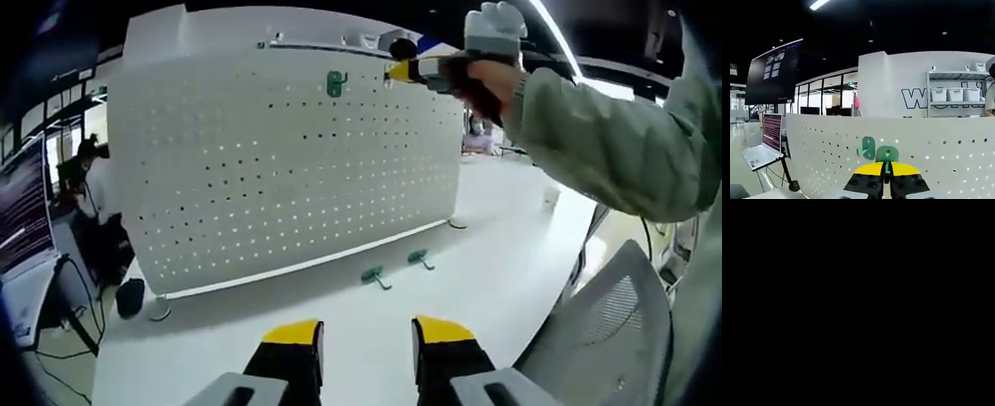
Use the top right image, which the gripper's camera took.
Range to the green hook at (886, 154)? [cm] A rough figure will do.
12cm.
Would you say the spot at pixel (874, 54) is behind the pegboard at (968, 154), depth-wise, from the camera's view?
Yes.
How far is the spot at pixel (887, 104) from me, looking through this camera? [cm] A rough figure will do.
Around 262cm.
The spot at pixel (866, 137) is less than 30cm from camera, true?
Yes.
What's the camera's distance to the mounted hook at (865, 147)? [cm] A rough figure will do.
Approximately 20cm.
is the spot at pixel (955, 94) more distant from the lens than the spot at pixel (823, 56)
No.
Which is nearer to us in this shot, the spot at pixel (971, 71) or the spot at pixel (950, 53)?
The nearer one is the spot at pixel (971, 71).
